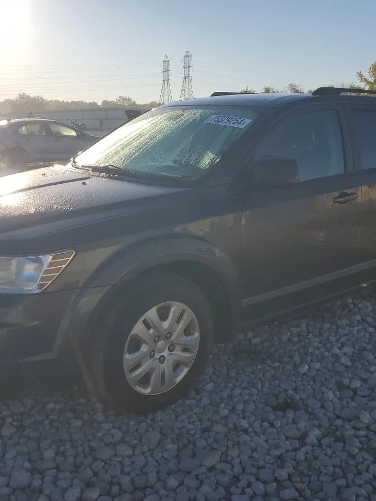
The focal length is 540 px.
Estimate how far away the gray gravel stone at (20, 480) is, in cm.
262.3
